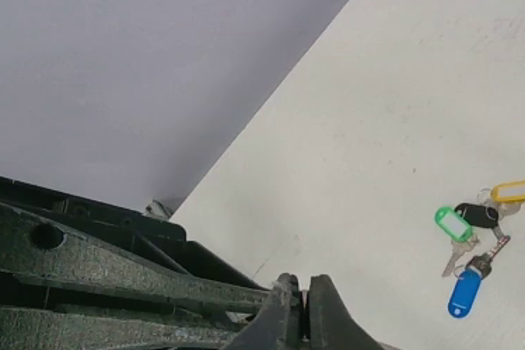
If the image were rotated a full 360 degrees, which side would the yellow key located at <515, 191> be on, left or right? -> Right.
If the gripper pulled the green-tagged key located at <447, 219> sideways toward itself, which way would the green-tagged key located at <447, 219> slide, right or left, from the camera's view? -> Left.
